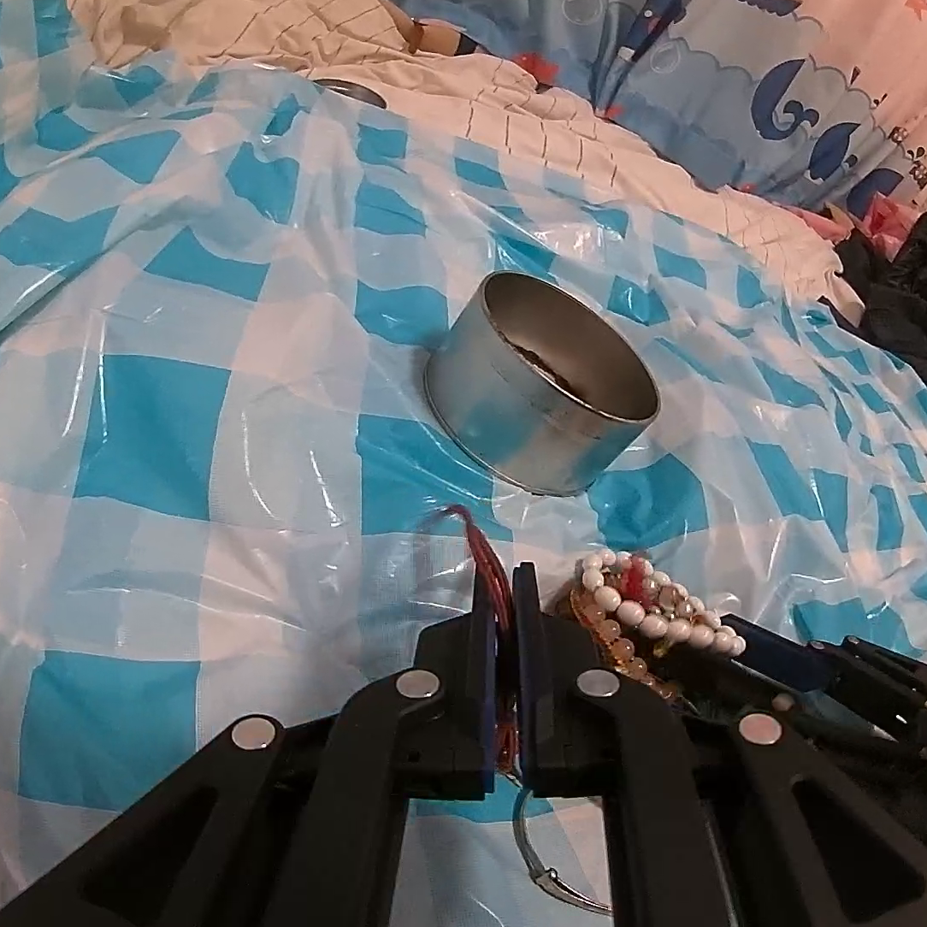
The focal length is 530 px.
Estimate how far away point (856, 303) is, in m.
0.805
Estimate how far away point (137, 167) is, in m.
0.215
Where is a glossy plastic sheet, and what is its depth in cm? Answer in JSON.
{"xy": [95, 334], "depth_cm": 15.2}
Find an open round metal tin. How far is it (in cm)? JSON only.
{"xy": [540, 394], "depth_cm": 19.3}
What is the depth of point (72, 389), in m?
0.145
